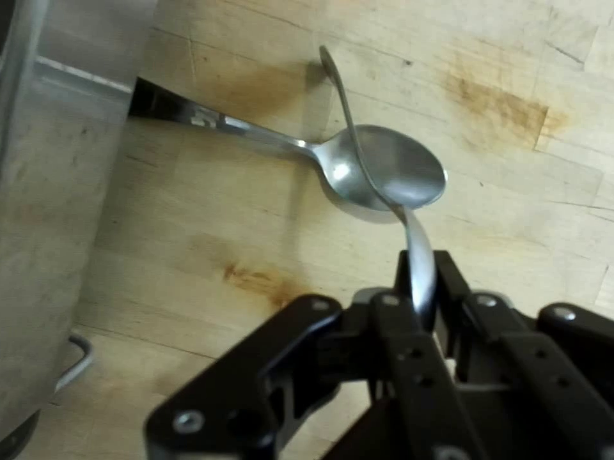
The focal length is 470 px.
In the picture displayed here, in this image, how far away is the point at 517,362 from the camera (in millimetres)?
92

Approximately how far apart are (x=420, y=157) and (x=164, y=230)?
14.2 centimetres

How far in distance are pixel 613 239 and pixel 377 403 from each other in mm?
224

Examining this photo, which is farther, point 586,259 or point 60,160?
point 586,259

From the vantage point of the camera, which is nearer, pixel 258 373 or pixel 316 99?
pixel 258 373

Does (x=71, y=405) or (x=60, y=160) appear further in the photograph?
(x=71, y=405)

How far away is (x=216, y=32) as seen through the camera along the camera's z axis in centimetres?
24.6

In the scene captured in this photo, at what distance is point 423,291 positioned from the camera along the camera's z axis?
0.137 m

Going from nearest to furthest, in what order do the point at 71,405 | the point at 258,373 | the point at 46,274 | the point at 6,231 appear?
the point at 258,373 < the point at 6,231 < the point at 46,274 < the point at 71,405

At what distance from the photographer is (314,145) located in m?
0.246

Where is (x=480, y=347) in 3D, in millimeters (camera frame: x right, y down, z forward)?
(41, 28, 110)

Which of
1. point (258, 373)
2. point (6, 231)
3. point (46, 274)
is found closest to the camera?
point (258, 373)

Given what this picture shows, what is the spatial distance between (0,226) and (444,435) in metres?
0.132

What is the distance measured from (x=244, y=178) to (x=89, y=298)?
10.9 cm

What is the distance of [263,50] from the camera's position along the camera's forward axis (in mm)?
246

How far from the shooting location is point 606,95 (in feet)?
0.791

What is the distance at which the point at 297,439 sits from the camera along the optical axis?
0.345 feet

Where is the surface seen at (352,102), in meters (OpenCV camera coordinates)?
(0.024, -0.068, 0.248)

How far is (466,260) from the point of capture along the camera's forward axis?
256 millimetres

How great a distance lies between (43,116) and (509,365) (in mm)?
141

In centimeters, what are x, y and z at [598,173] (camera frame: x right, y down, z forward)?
(15.9, -3.1, 24.7)

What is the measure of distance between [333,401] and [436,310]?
4.5 centimetres

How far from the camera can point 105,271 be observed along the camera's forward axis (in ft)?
0.869
